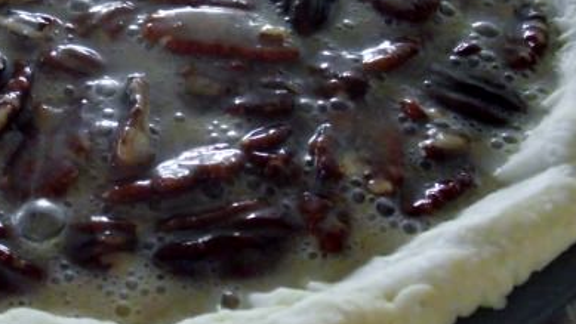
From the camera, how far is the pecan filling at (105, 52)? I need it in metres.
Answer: 0.365 m
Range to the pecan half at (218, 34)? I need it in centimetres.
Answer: 36.5 cm
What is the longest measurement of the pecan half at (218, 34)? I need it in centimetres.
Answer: 3.9 cm
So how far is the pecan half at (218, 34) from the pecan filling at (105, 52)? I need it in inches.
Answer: 1.1 in
